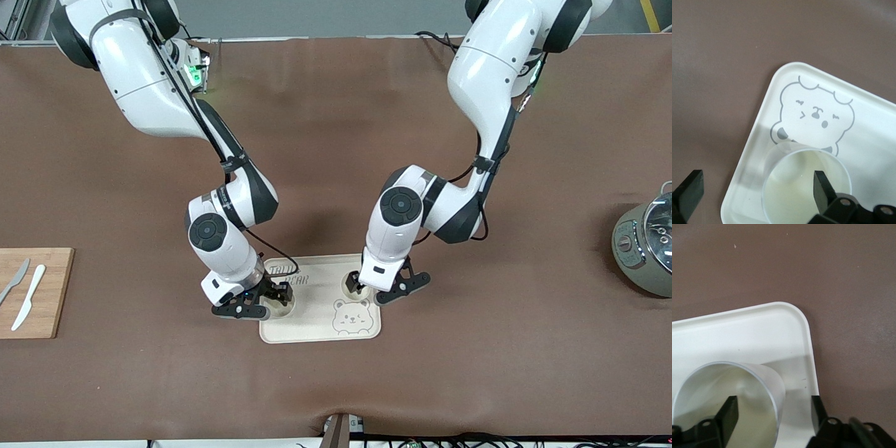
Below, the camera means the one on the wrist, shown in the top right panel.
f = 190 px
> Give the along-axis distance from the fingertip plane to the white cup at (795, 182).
I'd say 6.4 centimetres.
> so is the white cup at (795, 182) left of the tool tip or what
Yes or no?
No
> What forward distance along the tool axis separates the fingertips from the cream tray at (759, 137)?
Still 6.6 centimetres.
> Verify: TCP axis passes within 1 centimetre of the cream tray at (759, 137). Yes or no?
No
